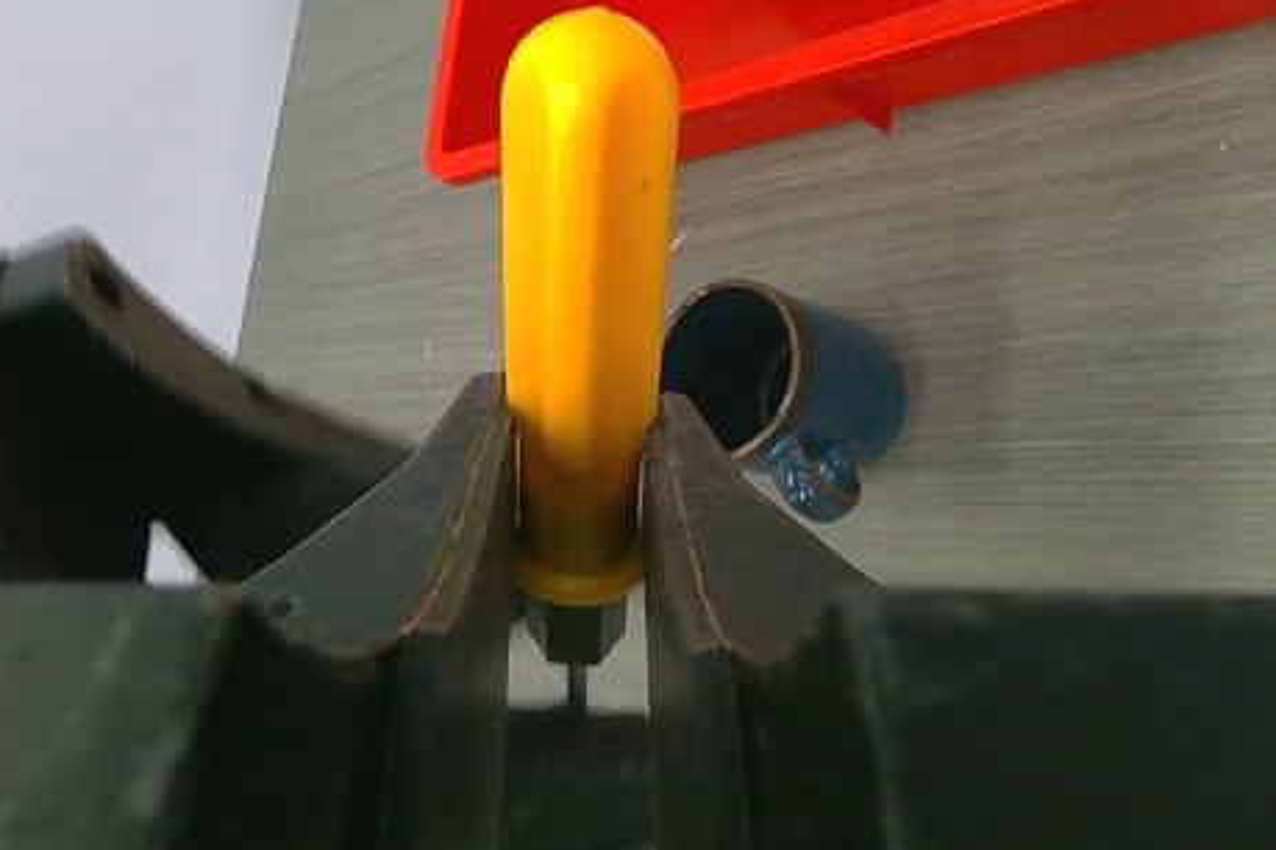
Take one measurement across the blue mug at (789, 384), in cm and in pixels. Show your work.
Physical size ≈ 8.7 cm
Edges: (690, 300), (875, 457)
Apparent size = √((875 - 690)² + (457 - 300)²) = 243 px
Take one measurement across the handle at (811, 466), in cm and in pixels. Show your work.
Physical size ≈ 3.1 cm
Edges: (794, 431), (837, 518)
Apparent size = √((837 - 794)² + (518 - 431)²) = 97 px
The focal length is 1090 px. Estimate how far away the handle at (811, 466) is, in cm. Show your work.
Distance from the camera = focal length · physical size / apparent size = 1090 · 3.1 / 97 = 34.8 cm
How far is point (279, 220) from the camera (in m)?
0.806
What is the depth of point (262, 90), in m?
0.900
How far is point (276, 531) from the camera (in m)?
0.188
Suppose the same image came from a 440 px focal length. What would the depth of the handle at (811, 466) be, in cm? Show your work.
Distance from the camera = focal length · physical size / apparent size = 440 · 3.1 / 97 = 14.1 cm
